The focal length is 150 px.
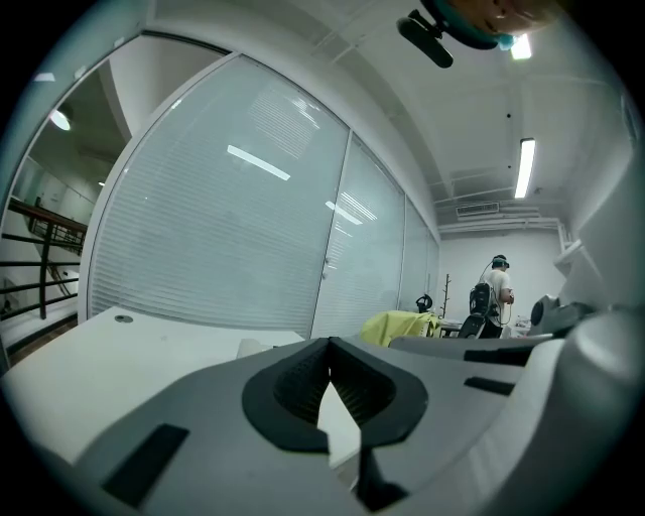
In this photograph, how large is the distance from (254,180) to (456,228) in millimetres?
3867

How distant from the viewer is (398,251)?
1537mm

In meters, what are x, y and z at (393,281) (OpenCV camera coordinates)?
(0.695, 0.225, 1.446)

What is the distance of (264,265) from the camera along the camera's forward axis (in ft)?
2.200

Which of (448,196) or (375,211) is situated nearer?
(375,211)

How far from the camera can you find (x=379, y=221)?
1303 millimetres

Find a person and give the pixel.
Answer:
[494, 292]

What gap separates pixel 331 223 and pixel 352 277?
1.317 feet

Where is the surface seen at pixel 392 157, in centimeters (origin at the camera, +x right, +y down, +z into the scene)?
(84.9, -127.1, 160.0)

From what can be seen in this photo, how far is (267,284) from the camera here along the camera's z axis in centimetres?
67.8

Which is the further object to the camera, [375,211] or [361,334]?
[375,211]

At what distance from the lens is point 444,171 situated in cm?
213.5

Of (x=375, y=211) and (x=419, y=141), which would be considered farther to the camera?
(x=419, y=141)

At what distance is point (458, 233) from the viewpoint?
2.874 meters

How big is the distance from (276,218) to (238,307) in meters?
0.449

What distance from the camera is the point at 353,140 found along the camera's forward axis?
1.123 meters

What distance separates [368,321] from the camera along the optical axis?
940mm

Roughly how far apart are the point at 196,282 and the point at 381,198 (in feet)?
4.964
